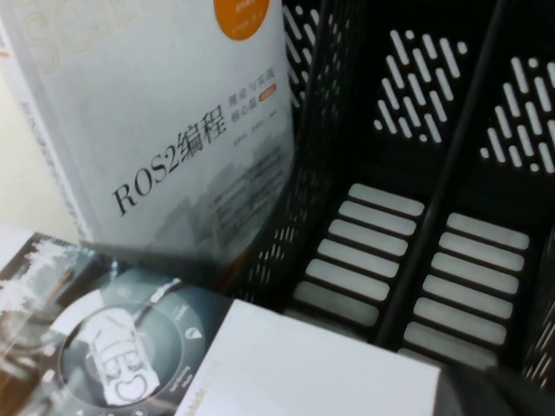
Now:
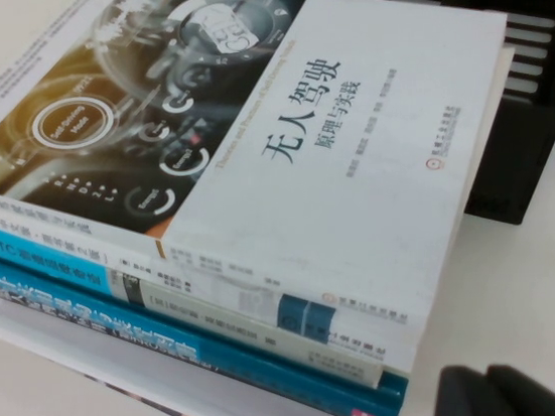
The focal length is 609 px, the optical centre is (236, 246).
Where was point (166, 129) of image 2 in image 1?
out of view
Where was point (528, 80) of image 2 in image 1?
[494, 322]
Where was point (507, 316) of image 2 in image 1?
out of view
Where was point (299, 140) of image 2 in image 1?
out of view
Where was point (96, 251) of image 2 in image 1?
out of view
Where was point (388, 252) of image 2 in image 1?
out of view
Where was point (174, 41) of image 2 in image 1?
[51, 374]
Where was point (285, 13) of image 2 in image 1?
[199, 336]
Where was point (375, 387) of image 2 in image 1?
out of view
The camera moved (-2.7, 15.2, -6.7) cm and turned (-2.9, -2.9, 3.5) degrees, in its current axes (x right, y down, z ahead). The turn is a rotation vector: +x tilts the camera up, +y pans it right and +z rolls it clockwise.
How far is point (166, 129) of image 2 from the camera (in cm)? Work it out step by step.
In image 1: out of view, so can't triangulate
Depth ≈ 28.2 cm
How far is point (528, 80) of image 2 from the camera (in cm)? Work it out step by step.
In image 1: (494, 322)
Lens distortion: small
Corrected for the turn = (494, 322) rotated by (2.9, 2.9, -3.5) degrees = (533, 275)
Shift in y = 275 - 80 = 195 px
Pixels from centre = 275 - 246 = 29 px
Depth = (focal length · move down - pixels from centre · move ahead) / shift = (609 · 15.2 - 29 · (-6.7)) / 195 = (9256.8 - (-194.3)) / 195 = 9451.1 / 195 = 48.5 cm
